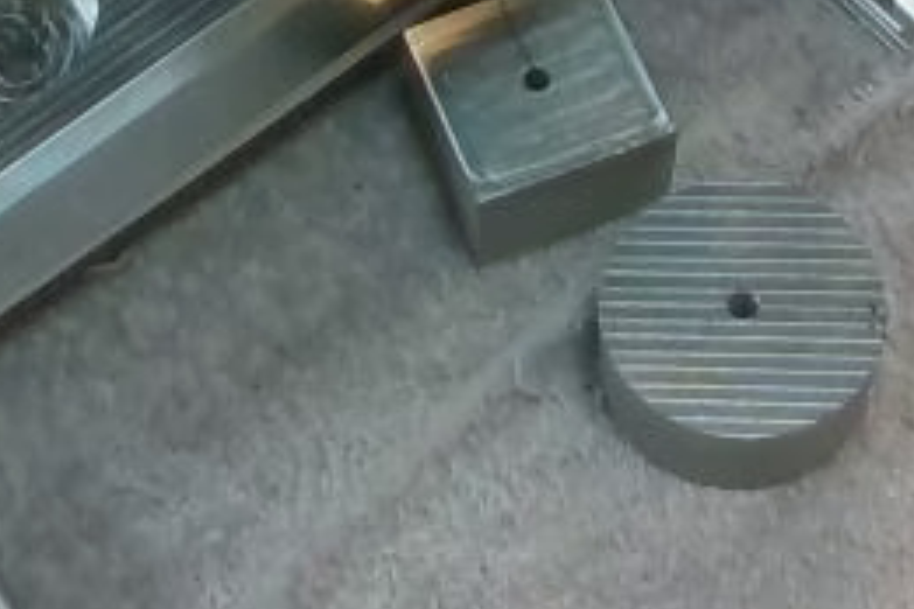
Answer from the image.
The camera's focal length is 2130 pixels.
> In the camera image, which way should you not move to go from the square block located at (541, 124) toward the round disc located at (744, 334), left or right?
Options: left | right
left
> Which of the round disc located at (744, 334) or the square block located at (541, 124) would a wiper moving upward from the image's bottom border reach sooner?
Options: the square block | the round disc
the round disc
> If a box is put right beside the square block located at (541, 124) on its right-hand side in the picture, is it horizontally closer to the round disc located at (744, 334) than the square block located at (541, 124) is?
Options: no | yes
yes
